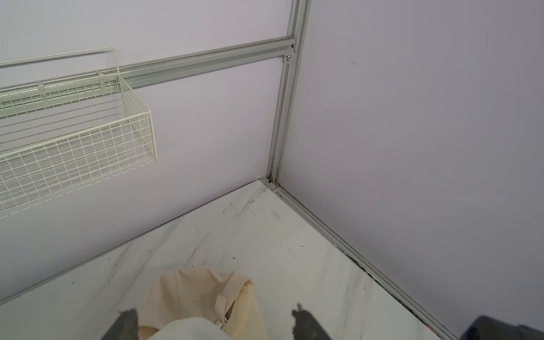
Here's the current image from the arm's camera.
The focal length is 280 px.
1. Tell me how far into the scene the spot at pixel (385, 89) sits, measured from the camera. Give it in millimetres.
Looking through the camera, the spot at pixel (385, 89) is about 622 millimetres away.
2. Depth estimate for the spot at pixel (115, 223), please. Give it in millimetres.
The spot at pixel (115, 223) is at a depth of 620 millimetres.
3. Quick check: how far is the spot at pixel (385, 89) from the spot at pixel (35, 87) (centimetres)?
The distance of the spot at pixel (385, 89) from the spot at pixel (35, 87) is about 63.3 centimetres.
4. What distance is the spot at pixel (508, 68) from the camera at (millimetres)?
The depth of the spot at pixel (508, 68) is 488 millimetres.
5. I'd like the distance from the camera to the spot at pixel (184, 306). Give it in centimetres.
The spot at pixel (184, 306) sits 49.2 centimetres from the camera.
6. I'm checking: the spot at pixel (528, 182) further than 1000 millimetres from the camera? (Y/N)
N
